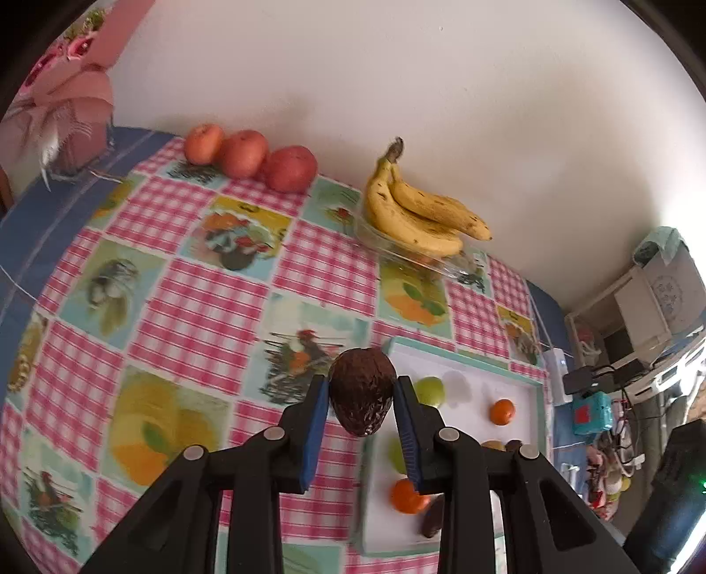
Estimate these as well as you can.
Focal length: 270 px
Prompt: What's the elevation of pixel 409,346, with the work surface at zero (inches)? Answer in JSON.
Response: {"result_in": 0.8}

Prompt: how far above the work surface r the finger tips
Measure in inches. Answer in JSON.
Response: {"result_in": 5.0}

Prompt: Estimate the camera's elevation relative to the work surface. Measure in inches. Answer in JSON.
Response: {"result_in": 9.8}

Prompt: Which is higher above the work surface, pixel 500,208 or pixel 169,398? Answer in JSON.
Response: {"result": "pixel 500,208"}

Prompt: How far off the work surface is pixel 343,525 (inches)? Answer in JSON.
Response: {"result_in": 0.0}

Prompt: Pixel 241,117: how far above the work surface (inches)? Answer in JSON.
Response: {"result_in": 2.0}

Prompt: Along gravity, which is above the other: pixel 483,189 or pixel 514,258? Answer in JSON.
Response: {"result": "pixel 483,189"}

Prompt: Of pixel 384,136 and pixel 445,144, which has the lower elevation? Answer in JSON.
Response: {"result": "pixel 384,136"}

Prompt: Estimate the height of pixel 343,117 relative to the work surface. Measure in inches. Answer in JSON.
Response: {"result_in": 4.0}

